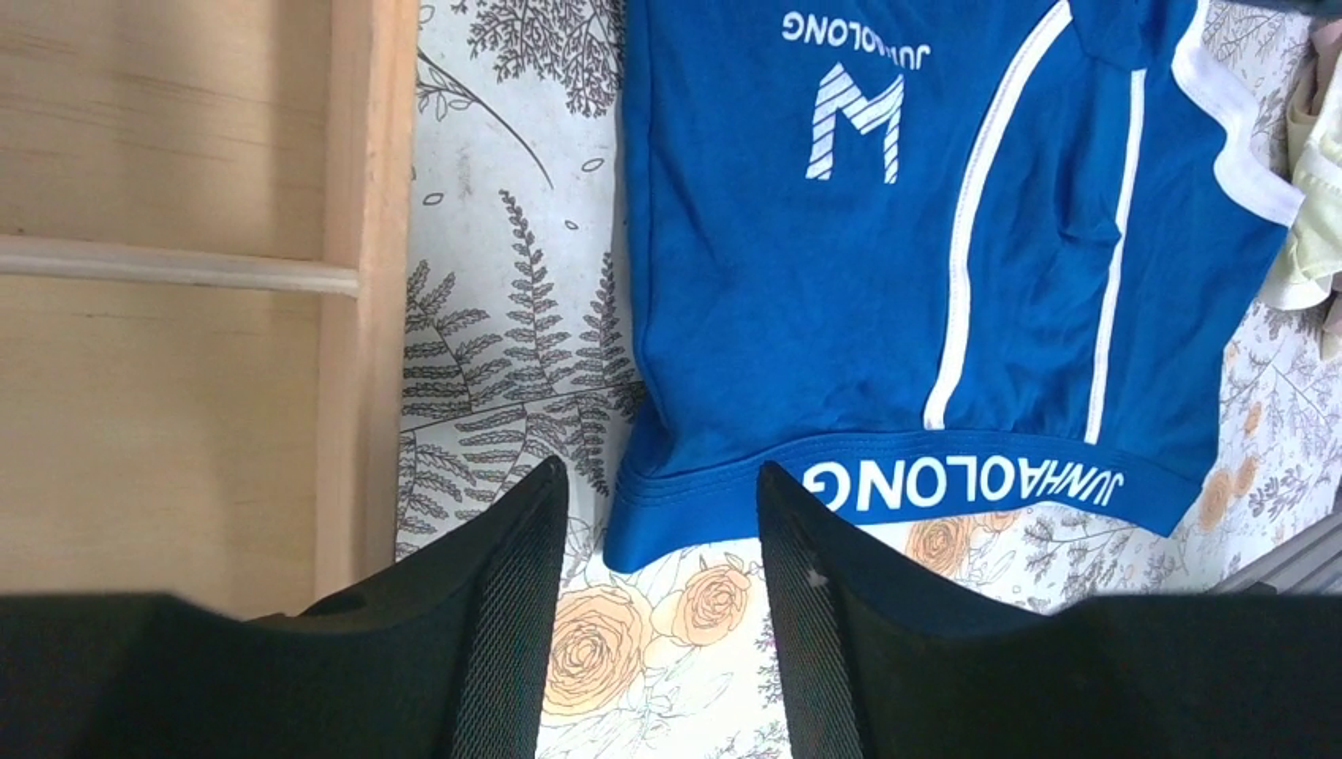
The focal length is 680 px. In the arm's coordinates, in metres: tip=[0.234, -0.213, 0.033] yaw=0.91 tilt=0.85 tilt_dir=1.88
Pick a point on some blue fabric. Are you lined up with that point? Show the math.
Blue fabric: pixel (790, 222)
Going straight down, the gripper lands at: (619, 449)
Offset right in the image ≈ 0.050 m
Offset up in the image ≈ 0.054 m
Image right, in the arm's axes = (cos(yaw), sin(yaw)) = (cos(0.91), sin(0.91)) = (0.614, 0.790)
Image up, in the arm's axes = (-sin(yaw), cos(yaw)) = (-0.790, 0.614)
Move = offset right × image right + offset up × image up = 0.050 × (0.614, 0.790) + 0.054 × (-0.790, 0.614) = (-0.012, 0.073) m
New position = tip + move = (0.234, -0.213) + (-0.012, 0.073) = (0.222, -0.140) m
Length of the move = √((-0.012)² + 0.073²) = 0.074 m
Lined up (within 0.02 m)? 0.074 ≥ 0.02, so no
